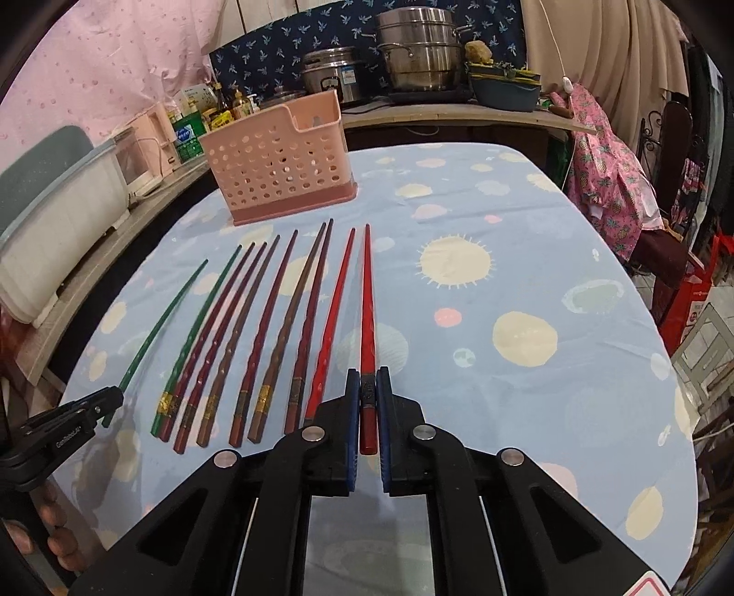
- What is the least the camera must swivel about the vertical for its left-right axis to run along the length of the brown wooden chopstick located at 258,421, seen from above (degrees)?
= 70
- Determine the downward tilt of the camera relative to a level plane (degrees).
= 44
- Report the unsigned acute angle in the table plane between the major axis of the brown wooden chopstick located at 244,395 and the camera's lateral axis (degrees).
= 69
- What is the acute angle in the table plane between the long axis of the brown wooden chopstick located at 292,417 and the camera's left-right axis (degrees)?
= 78
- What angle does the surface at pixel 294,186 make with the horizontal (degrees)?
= 85
